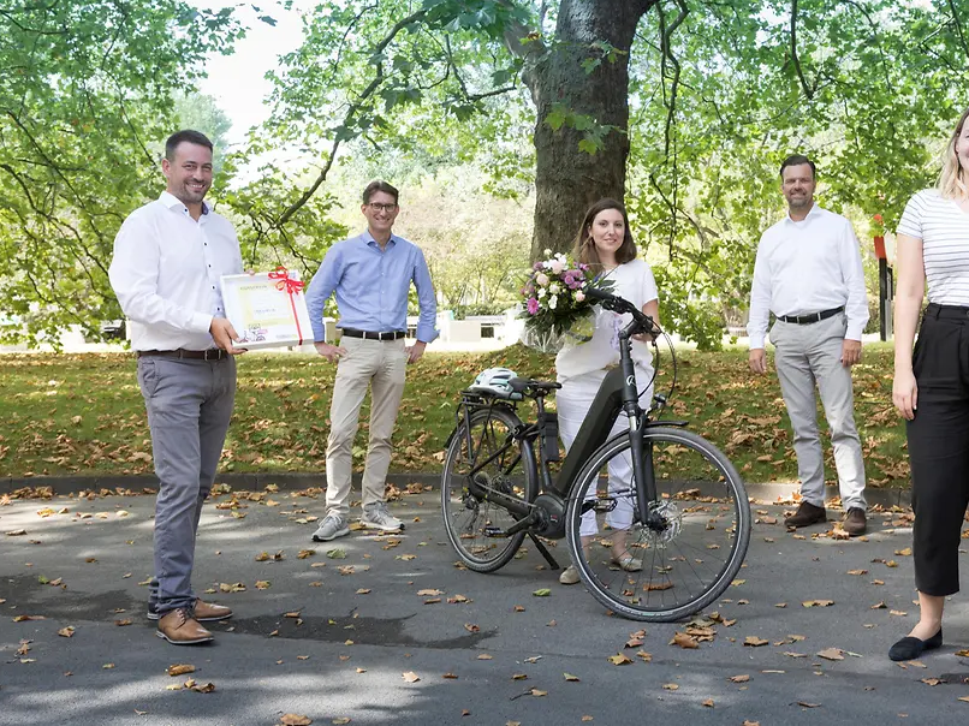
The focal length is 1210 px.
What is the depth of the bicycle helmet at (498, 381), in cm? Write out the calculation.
Edge pixels: (469, 386), (522, 397)
Physical span ≈ 31.6 cm
Span in the image = √((522 - 469)² + (397 - 386)²) = 54 px
Distance from the camera = focal length × physical span / span in the image = 1210 × 31.6 / 54 = 708.1 cm
